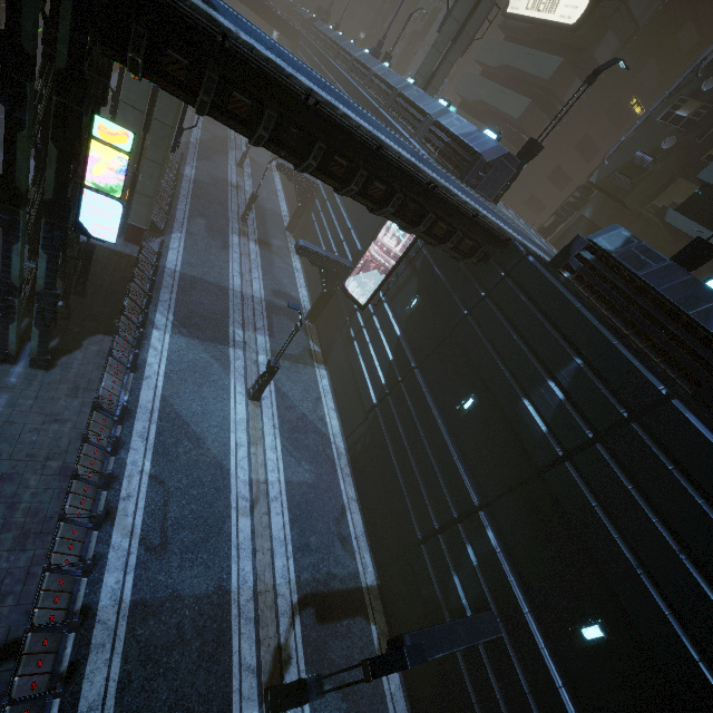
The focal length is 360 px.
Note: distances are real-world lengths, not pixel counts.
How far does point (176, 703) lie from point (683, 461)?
13.3 metres

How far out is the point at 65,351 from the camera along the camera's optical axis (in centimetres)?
1339

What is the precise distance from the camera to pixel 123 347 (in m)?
14.3

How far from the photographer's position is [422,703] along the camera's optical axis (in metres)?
11.5

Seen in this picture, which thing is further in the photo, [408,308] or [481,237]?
[408,308]

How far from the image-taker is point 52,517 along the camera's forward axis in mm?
10047

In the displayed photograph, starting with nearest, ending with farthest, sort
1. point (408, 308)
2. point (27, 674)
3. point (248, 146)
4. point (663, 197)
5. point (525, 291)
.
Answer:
point (27, 674) → point (525, 291) → point (408, 308) → point (663, 197) → point (248, 146)

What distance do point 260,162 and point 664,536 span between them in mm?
44826

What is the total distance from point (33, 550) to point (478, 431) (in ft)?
43.3

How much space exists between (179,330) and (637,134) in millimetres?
27598

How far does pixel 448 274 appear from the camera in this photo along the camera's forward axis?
14.8 meters

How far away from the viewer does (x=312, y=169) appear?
9.66 meters

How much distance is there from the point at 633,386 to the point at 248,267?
72.1 feet

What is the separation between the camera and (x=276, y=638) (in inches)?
435

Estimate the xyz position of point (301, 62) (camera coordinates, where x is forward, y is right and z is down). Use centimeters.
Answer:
(1029, -159, -847)

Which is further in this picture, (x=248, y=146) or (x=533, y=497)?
(x=248, y=146)

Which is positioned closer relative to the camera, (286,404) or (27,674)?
(27,674)

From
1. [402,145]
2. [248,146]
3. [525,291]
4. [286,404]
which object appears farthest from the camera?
[248,146]

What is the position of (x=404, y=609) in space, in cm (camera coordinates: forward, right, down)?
(1293, 176, 919)

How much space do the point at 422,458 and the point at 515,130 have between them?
30749 millimetres

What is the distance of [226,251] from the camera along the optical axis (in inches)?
949

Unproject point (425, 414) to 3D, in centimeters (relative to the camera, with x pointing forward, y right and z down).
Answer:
(1402, 270, 230)

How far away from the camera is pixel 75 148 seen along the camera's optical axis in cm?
901
